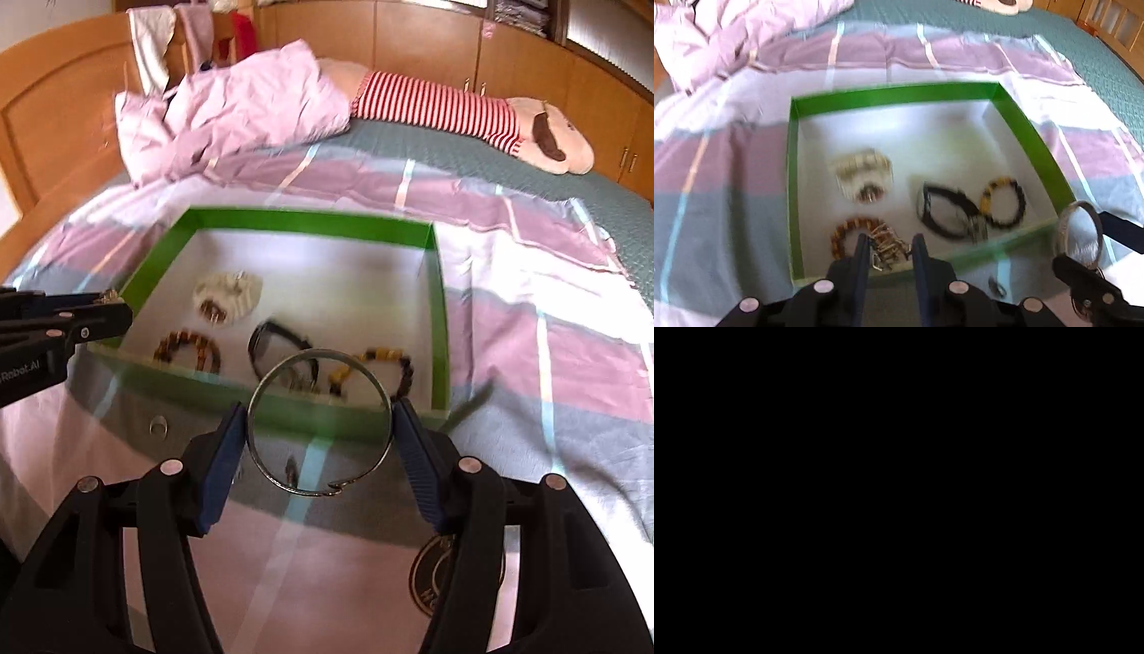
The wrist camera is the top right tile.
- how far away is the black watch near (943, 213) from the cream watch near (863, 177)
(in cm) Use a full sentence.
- A straight line from the cream watch near (863, 177) to the black watch near (943, 213) would be 9.9 cm long.
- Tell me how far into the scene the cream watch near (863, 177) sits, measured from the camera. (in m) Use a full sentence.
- In this image, the depth of the cream watch near (863, 177) is roughly 0.246 m.
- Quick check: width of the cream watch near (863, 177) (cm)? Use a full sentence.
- From the image, the width of the cream watch near (863, 177) is estimated at 5.9 cm.
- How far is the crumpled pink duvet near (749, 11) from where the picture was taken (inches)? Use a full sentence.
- The depth of the crumpled pink duvet near (749, 11) is 16.3 in.
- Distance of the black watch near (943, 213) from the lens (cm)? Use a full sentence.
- The black watch near (943, 213) lies at roughly 27.2 cm from the camera.
